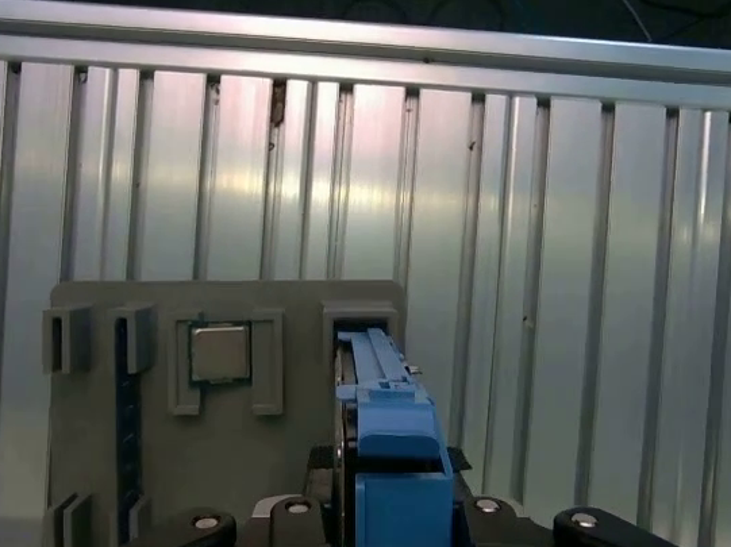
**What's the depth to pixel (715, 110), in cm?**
The camera is 32.9 cm from pixel (715, 110).

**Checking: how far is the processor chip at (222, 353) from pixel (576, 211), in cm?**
I'd say 22.6 cm.

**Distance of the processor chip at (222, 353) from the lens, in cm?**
30.1 cm.

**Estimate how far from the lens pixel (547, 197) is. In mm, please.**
327 mm.

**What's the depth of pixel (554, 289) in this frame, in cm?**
Looks like 32.8 cm.

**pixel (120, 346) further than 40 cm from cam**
no

